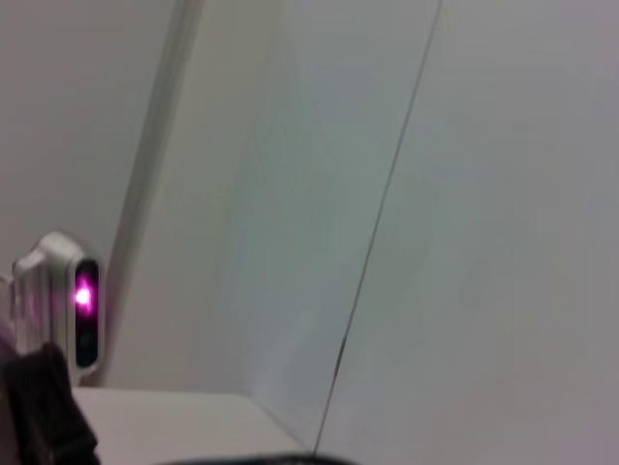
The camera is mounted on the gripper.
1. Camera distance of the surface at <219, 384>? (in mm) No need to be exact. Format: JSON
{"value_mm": 885}
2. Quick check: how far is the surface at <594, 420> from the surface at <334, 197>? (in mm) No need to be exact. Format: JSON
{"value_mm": 382}
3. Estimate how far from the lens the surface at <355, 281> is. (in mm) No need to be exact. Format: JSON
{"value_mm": 672}
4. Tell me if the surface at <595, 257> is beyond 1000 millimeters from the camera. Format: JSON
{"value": false}
